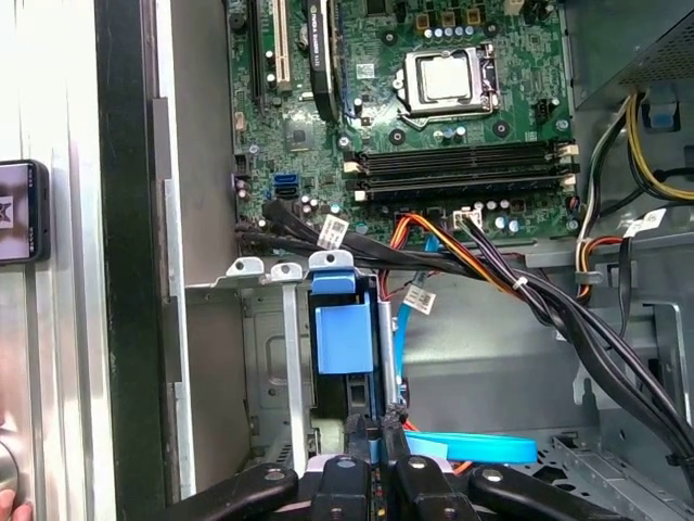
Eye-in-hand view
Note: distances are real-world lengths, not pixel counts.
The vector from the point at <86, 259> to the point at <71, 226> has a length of 1.2 in.
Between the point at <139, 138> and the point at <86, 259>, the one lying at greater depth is the point at <86, 259>.
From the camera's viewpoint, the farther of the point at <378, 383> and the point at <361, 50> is the point at <361, 50>.
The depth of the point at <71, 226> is 13.3 in.
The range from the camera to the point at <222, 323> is 10.8 in.
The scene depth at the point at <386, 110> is 12.2 in.
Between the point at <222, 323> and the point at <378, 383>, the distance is 5.4 in.
